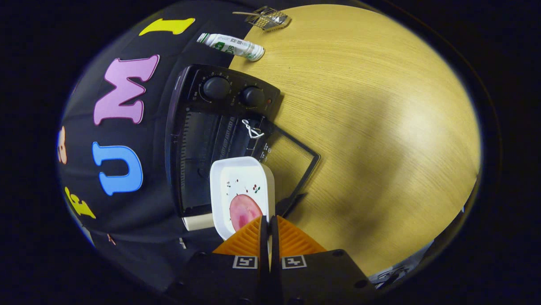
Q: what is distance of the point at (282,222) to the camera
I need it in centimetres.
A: Approx. 13 cm.
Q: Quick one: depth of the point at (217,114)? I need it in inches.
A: Approx. 8 in.
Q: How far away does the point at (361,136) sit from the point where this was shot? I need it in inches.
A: Approx. 7 in.
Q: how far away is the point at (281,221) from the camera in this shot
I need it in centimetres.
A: Approx. 13 cm.
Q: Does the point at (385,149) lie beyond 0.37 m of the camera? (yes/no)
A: No.
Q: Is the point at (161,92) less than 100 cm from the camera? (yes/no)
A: Yes.
